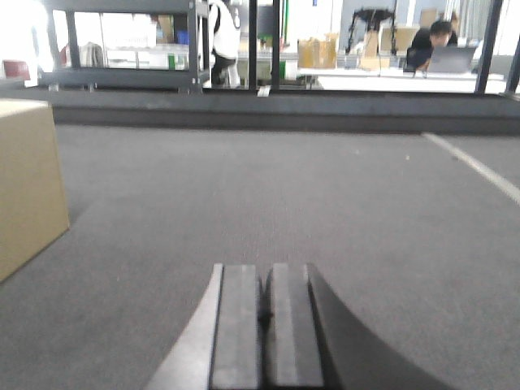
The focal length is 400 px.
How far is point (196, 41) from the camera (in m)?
1.519
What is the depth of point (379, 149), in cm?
84.8
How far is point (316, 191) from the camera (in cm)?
62.8
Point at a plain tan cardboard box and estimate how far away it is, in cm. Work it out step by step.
Pixel: (33, 202)
Edges: (34, 101), (34, 254)
Apparent size = 254 − 101 = 153 px
Physical size ≈ 16.8 cm
Depth = focal length × physical size ÷ apparent size = 400 × 16.8 ÷ 153 = 43.9 cm
